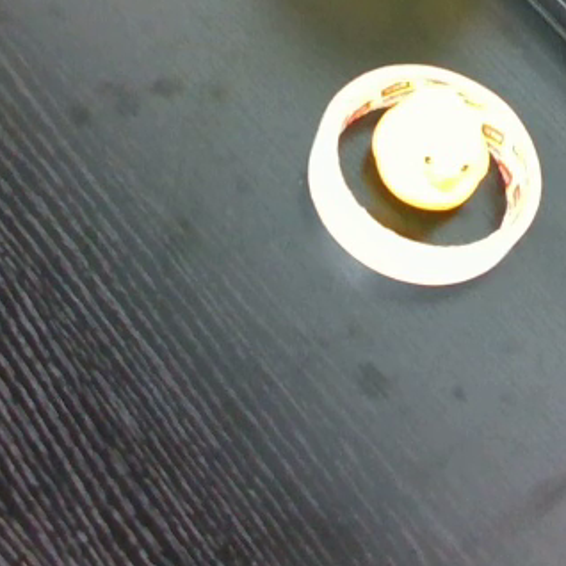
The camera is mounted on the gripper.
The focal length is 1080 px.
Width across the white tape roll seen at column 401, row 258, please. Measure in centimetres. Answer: 9.3
